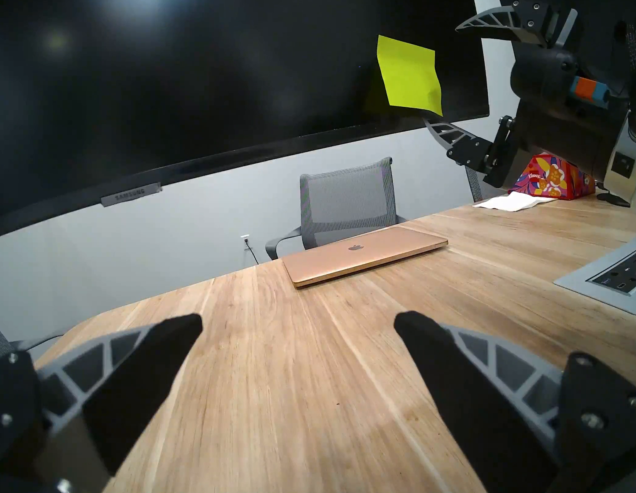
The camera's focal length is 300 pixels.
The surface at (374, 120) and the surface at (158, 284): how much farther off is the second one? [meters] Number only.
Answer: 2.12
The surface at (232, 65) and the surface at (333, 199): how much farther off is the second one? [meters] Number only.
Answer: 1.16
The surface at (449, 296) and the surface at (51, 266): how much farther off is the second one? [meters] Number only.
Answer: 1.63
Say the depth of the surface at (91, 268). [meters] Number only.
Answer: 2.22
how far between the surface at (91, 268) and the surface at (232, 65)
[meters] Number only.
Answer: 2.72
